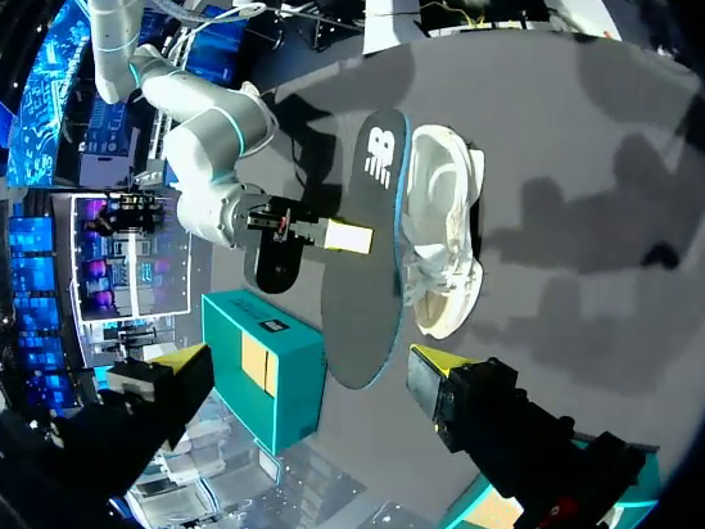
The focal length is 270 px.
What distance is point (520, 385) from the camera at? about 327 mm
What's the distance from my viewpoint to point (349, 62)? about 473 mm
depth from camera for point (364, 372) about 231 mm
